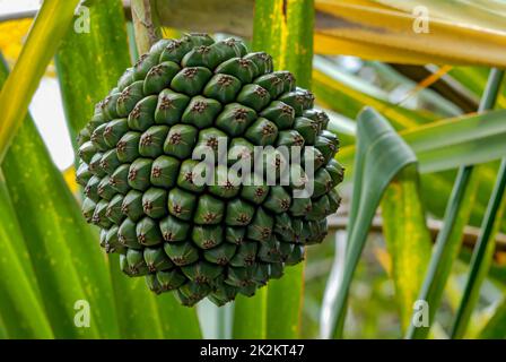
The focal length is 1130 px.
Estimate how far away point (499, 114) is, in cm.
97.3
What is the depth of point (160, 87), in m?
0.744
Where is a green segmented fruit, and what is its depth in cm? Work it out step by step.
Pixel: (171, 167)
Endpoints: (164, 41), (250, 294)
Span in the image = sqrt((250 - 164)**2 + (294 - 41)**2) = 267 px
Actual span ~ 17.5 cm
Distance = focal length * actual span / span in the image = 1130 * 17.5 / 267 = 74.1 cm
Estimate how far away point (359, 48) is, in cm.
86.7
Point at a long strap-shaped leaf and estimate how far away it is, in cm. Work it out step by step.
Pixel: (367, 197)
Endpoints: (326, 337), (385, 120)
Span in the image = sqrt((385 - 326)**2 + (337 - 120)**2) = 225 px
Actual span ~ 18.9 cm
Distance = focal length * actual span / span in the image = 1130 * 18.9 / 225 = 94.9 cm
